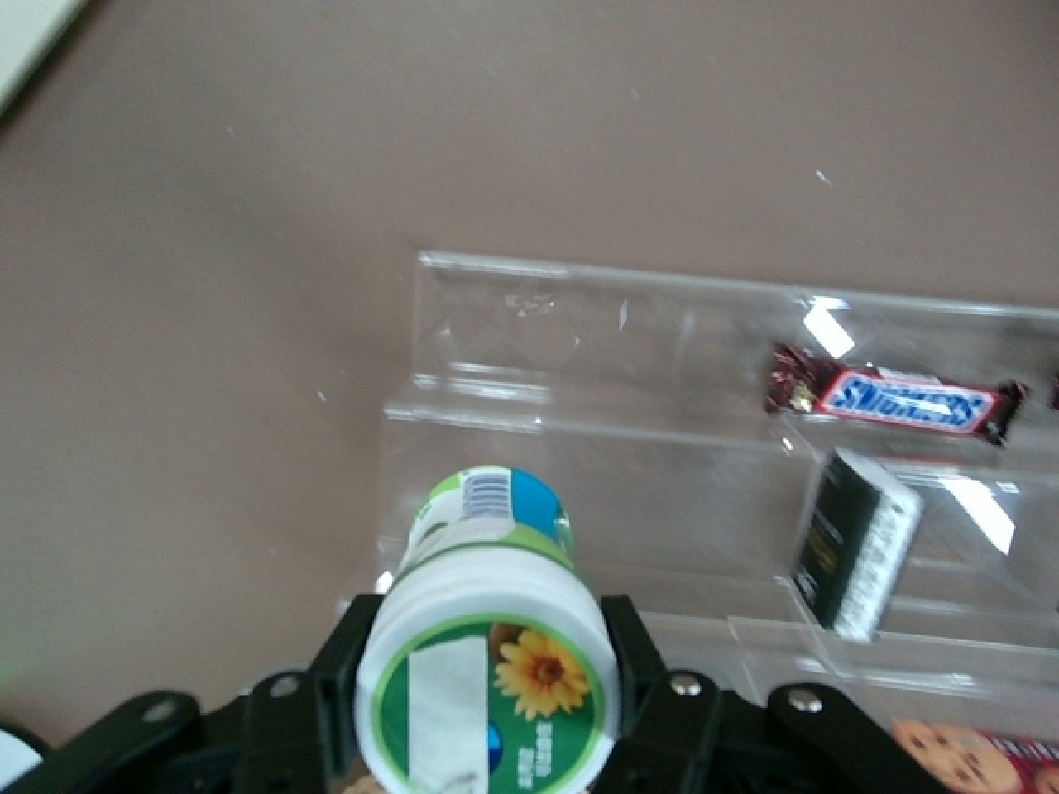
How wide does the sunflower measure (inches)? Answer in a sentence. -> The sunflower is approximately 0.5 in in width.
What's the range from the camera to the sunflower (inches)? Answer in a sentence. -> From the lens, the sunflower is about 4.8 in away.
